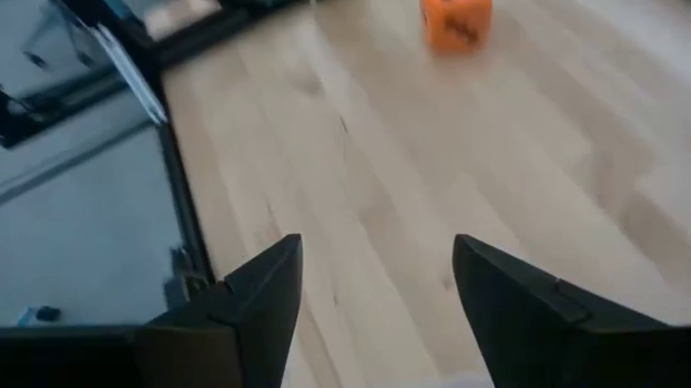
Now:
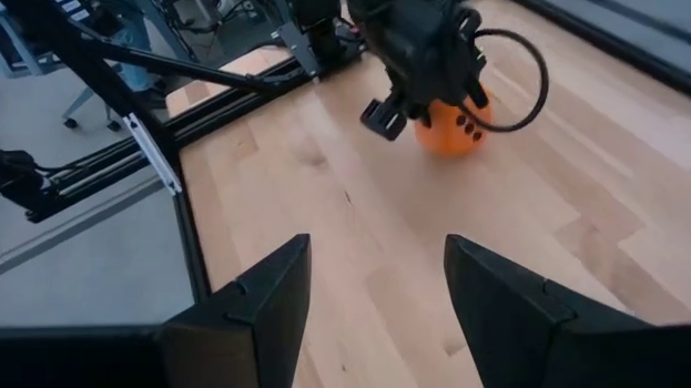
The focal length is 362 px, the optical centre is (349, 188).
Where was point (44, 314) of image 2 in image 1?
[43, 248]
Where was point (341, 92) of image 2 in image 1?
[340, 12]
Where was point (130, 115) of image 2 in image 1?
[106, 33]
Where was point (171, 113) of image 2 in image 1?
[150, 31]
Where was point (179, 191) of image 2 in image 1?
[163, 120]
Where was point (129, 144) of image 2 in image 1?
[105, 69]
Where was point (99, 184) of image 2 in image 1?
[76, 110]
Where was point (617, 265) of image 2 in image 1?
[628, 200]
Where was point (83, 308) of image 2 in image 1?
[81, 243]
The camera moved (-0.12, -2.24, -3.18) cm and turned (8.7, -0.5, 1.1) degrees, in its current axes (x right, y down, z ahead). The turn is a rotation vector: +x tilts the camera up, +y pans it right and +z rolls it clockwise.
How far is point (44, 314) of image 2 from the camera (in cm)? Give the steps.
Match in image 1: (43, 248)
Lens distortion: small
Corrected for the turn = (43, 248) rotated by (-8.7, 0.5, -1.1) degrees = (38, 312)
Shift in x = 38 - 44 = -6 px, too small to triangulate
Estimated depth ~ 157.4 cm
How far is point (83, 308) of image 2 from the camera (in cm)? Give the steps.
Match in image 1: (81, 243)
Lens distortion: small
Corrected for the turn = (81, 243) rotated by (-8.7, 0.5, -1.1) degrees = (78, 306)
Shift in x = 78 - 83 = -5 px, too small to triangulate
Estimated depth ~ 154.4 cm
